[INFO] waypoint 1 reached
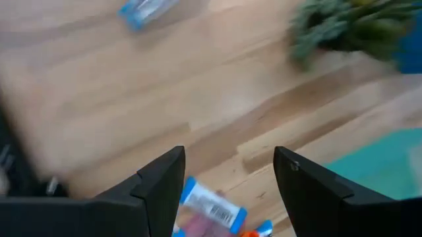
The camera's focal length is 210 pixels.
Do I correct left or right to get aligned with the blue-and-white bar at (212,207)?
left

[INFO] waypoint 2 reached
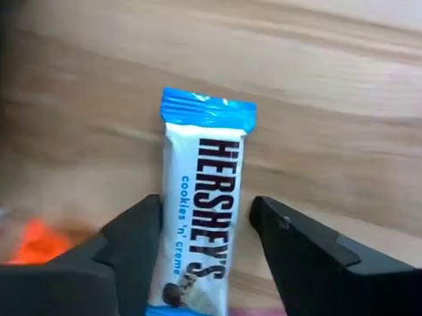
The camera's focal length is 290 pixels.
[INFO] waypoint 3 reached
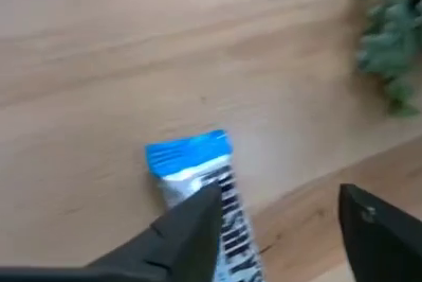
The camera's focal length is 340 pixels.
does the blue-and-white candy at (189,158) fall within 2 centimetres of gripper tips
no

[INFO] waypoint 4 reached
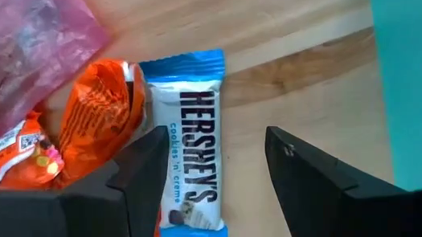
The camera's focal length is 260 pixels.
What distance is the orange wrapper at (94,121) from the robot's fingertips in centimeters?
5 centimetres

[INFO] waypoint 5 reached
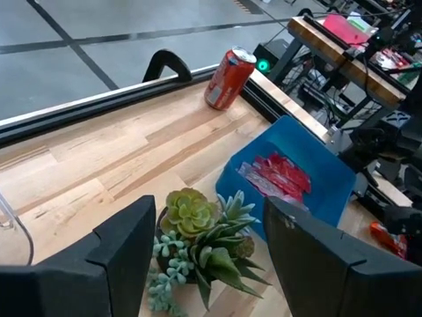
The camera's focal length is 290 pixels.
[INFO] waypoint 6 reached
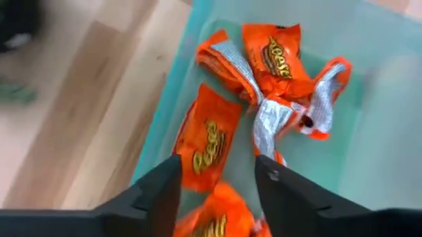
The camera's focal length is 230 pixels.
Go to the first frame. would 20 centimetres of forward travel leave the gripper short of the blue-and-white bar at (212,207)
no

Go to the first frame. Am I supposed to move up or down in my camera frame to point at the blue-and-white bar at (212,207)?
down

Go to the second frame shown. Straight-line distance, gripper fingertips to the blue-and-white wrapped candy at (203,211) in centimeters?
2 centimetres

